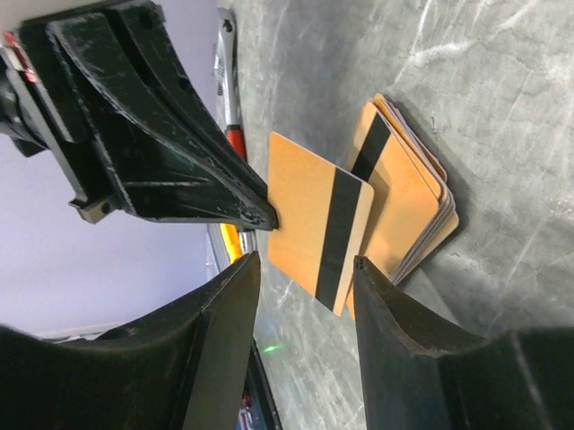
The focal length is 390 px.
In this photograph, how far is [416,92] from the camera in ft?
0.455

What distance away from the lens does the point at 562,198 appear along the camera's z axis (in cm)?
9.0

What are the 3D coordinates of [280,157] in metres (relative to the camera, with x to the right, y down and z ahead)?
(-0.003, -0.025, 0.171)

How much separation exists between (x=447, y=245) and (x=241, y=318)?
7.4 cm

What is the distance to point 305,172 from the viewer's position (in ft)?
0.542

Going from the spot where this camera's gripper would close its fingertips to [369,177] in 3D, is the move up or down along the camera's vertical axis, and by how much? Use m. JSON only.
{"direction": "up", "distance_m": 0.033}

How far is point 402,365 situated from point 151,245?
2.258 ft

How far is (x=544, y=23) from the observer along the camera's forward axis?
9.0 centimetres

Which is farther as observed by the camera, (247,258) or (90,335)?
(90,335)

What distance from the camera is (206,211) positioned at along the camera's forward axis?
0.699 feet

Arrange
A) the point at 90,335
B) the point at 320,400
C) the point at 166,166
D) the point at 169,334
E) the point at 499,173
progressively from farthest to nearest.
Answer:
the point at 90,335, the point at 320,400, the point at 166,166, the point at 499,173, the point at 169,334

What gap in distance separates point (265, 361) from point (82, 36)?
34.1 centimetres

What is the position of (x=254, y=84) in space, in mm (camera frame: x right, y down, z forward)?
(-28, -115, 346)

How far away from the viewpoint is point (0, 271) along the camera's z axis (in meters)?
0.638

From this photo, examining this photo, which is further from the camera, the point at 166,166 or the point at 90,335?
the point at 90,335

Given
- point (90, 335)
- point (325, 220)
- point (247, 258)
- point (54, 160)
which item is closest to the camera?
point (247, 258)

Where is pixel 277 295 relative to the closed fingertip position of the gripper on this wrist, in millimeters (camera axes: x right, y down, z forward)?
(-15, 53, 195)

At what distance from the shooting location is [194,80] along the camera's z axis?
0.537 metres

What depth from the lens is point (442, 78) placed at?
125 mm

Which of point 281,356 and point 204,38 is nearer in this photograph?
point 281,356

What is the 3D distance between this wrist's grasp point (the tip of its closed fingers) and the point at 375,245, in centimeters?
3.1

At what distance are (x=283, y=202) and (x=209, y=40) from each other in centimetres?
40.6

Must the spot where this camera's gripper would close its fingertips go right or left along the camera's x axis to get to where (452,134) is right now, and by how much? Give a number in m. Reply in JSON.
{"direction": "right", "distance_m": 0.047}

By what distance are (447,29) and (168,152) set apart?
0.457 feet

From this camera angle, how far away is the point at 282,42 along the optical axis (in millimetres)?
269

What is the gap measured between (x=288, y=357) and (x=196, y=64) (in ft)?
1.293

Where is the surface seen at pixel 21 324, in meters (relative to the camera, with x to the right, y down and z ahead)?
(-0.460, 0.191, 0.714)
